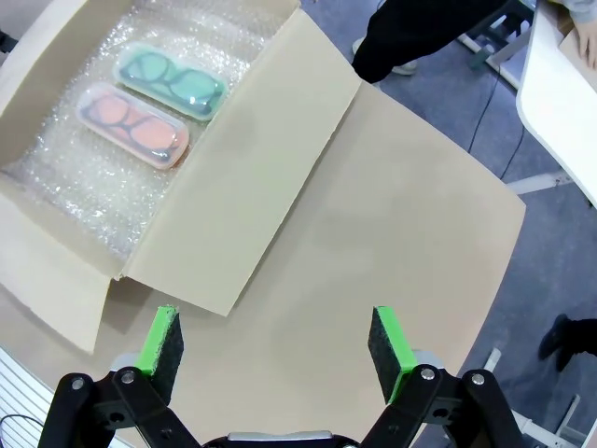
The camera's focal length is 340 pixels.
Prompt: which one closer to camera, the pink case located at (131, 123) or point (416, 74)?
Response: pink case located at (131, 123)

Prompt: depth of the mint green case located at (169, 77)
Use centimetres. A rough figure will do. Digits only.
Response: 37

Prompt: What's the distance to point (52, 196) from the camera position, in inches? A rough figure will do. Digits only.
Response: 14

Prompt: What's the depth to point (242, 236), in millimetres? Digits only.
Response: 355

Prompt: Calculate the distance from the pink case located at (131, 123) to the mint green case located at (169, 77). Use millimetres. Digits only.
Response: 75

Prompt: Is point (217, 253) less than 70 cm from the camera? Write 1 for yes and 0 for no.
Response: 1

